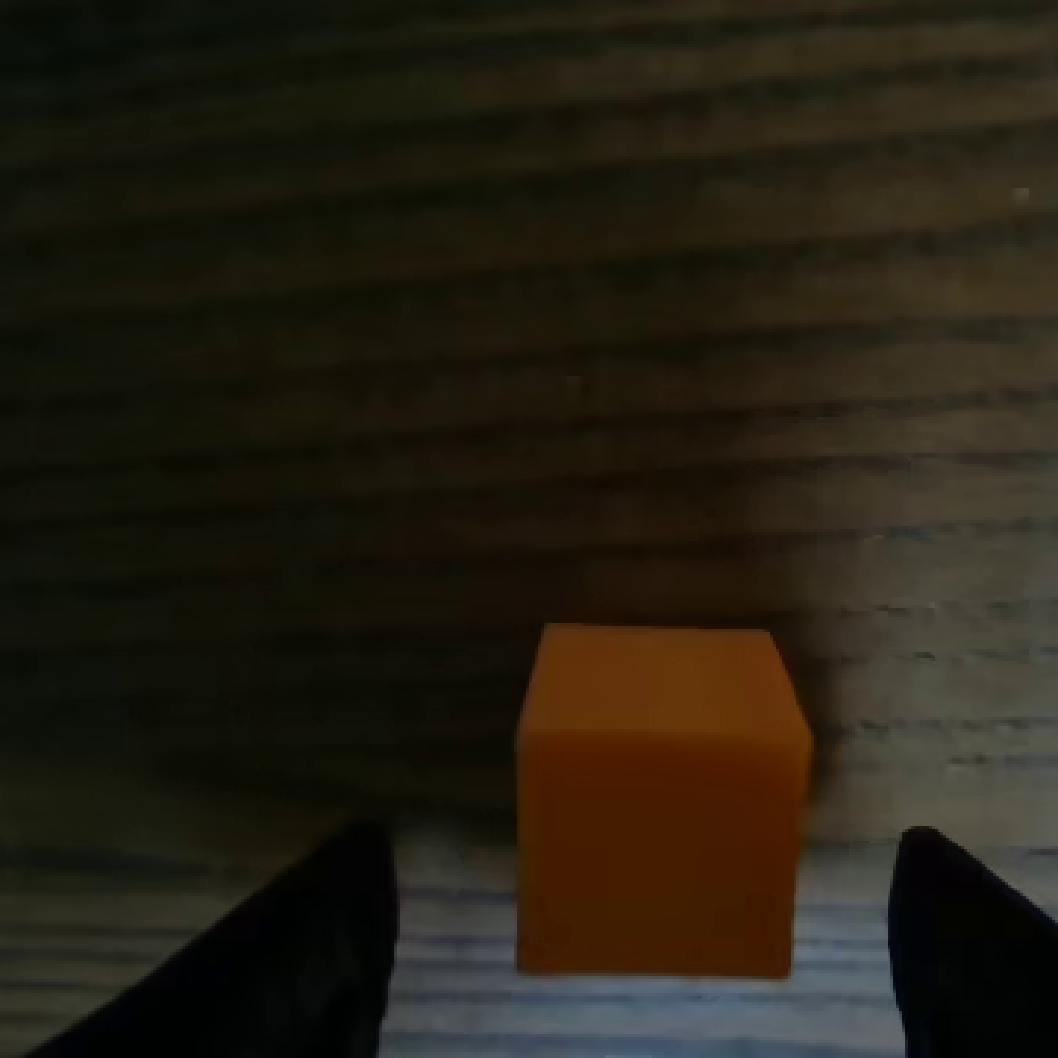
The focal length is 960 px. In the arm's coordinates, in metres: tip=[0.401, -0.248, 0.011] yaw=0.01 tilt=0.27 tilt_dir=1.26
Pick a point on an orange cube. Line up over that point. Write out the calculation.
Orange cube: pixel (665, 800)
Spot straight below the gripper: (634, 883)
Offset right in the image: about 0.002 m
Offset up in the image: about 0.014 m
Image right, in the arm's axes = (cos(yaw), sin(yaw)) = (cos(0.01), sin(0.01)) = (1.000, 0.010)
Image up, in the arm's axes = (-sin(yaw), cos(yaw)) = (-0.010, 1.000)
Move = offset right * image right + offset up * image up = 0.002 * (1.000, 0.010) + 0.014 * (-0.010, 1.000) = (0.002, 0.014) m
Target = tip + move = (0.401, -0.248) + (0.002, 0.014) = (0.403, -0.234) m
Distance to move = sqrt(0.002^2 + 0.014^2) = 0.014 m
Lined up to begin with (within 0.02 m)? 0.014 < 0.02, so yes
